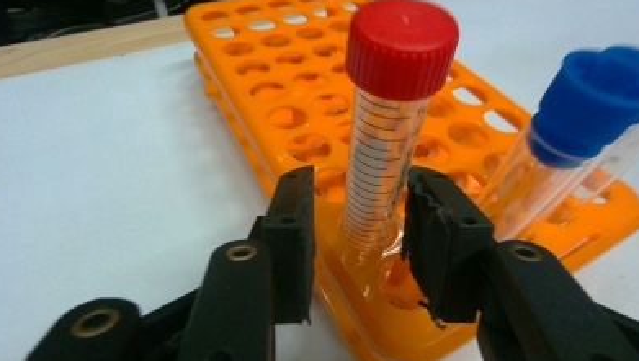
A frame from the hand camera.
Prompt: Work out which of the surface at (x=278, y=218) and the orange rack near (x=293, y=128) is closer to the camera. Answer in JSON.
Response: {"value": "surface at (x=278, y=218)"}

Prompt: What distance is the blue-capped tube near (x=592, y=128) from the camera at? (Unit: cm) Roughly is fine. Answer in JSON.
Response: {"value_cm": 6}

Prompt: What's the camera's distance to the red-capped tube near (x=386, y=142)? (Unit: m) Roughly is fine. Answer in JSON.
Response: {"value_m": 0.08}

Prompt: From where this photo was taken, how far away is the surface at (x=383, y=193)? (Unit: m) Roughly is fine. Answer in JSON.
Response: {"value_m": 0.08}

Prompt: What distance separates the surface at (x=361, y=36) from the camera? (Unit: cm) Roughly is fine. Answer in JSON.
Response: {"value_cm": 7}

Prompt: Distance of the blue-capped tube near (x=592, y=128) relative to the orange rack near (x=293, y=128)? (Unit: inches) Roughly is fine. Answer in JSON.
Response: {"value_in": 5}

